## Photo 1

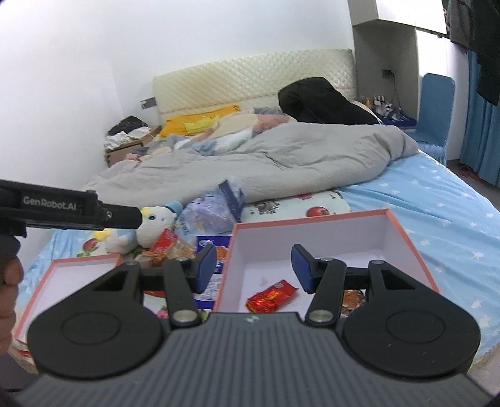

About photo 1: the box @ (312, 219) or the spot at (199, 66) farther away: the spot at (199, 66)
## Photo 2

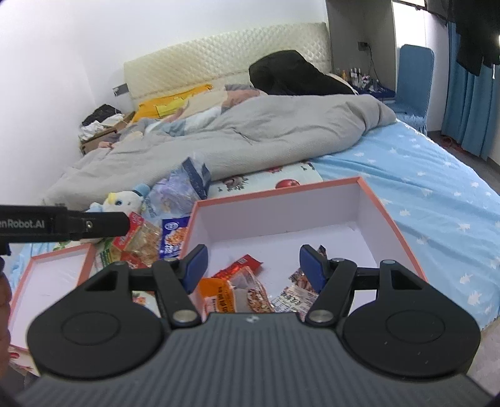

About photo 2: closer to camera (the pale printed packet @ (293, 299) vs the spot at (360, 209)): the pale printed packet @ (293, 299)
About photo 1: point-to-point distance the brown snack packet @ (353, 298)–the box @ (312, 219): 18.0 cm
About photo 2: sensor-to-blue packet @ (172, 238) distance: 49.7 cm
